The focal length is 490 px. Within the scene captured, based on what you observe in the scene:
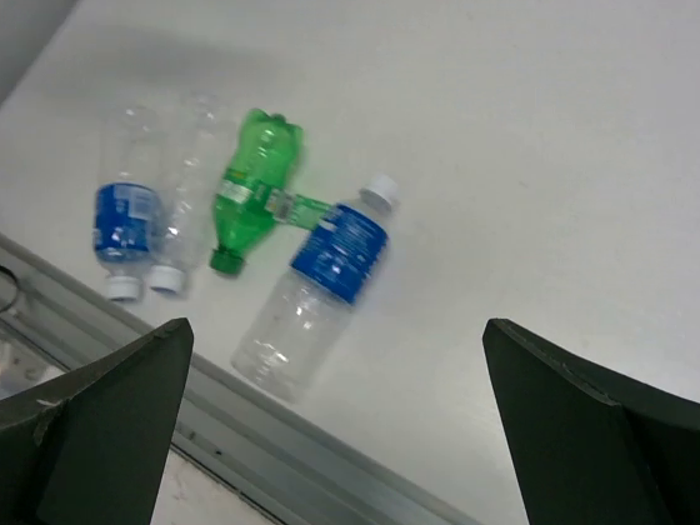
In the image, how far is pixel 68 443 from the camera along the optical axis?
83 mm

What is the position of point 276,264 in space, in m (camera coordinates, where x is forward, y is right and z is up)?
(0.476, -0.071, -0.002)

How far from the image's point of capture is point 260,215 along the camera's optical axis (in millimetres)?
461

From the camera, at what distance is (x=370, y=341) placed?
428 mm

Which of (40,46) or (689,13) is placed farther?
(40,46)

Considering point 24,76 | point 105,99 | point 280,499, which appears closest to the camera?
point 280,499

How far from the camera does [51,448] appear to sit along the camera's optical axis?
0.259ft

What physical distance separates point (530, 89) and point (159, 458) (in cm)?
46.6

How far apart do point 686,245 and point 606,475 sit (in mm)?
385

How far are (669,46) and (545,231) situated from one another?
217 millimetres

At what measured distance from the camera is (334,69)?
542 mm

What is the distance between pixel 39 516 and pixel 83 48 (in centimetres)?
75.5

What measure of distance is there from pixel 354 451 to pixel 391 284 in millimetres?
144

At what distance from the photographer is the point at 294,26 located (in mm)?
580

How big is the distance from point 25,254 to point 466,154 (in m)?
0.52

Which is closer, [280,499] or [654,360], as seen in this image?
[654,360]

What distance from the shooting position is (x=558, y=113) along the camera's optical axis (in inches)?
17.96

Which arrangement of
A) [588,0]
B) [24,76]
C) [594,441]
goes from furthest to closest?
[24,76] → [588,0] → [594,441]

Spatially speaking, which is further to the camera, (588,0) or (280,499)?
(588,0)

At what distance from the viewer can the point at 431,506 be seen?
0.38m

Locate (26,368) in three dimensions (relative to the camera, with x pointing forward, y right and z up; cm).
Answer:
(50.2, -33.5, -11.0)

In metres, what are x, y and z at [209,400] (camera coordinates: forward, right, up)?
(0.450, -0.129, -0.126)

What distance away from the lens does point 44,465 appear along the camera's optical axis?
77 mm
